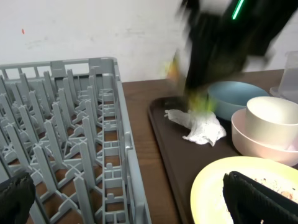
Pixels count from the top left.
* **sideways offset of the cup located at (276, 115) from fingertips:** 23.9 centimeters to the right
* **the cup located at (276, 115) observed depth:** 32.0 centimeters
